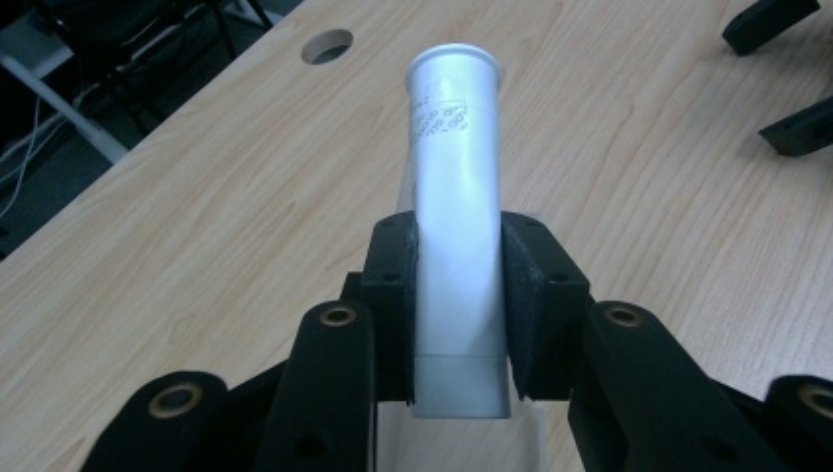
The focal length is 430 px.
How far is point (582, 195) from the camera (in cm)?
23.8
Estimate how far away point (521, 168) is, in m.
0.26
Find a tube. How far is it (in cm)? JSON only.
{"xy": [456, 225], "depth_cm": 9.9}
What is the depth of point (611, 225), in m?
0.22
